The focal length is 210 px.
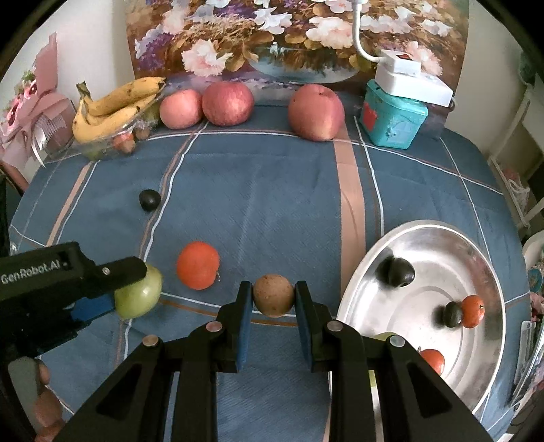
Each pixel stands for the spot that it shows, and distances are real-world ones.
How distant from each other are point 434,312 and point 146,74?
550 mm

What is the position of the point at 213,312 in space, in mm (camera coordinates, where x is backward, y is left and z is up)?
(-163, 49, -67)

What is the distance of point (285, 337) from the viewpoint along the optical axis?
0.503ft

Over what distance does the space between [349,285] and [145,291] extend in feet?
0.49

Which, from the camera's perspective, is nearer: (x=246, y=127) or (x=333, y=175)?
(x=333, y=175)

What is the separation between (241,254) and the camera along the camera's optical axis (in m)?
0.18

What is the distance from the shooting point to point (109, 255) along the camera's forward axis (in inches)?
7.35

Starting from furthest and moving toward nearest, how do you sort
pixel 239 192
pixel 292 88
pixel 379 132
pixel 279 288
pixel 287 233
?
pixel 292 88
pixel 379 132
pixel 239 192
pixel 287 233
pixel 279 288

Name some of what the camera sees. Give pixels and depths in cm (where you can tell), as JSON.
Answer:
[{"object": "teal plastic box", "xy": [391, 119], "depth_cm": 21.0}, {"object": "round orange-red fruit", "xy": [198, 270], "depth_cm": 15.1}, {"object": "flower painting", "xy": [272, 41]}, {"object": "shiny round metal plate", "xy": [425, 238], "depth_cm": 16.7}, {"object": "small round brown fruit", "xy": [274, 295], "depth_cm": 10.5}]

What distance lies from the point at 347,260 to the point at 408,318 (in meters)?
0.09

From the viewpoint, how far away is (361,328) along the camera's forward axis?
0.15 meters

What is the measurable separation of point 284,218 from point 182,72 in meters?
0.31

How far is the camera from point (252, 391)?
0.435 ft

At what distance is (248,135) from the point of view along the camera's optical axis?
0.850ft

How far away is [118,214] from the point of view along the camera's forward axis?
21.1 centimetres

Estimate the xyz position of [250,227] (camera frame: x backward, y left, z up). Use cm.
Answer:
(-19.6, 1.9, 0.5)

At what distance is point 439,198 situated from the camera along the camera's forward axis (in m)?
0.21

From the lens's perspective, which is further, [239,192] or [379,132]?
[379,132]
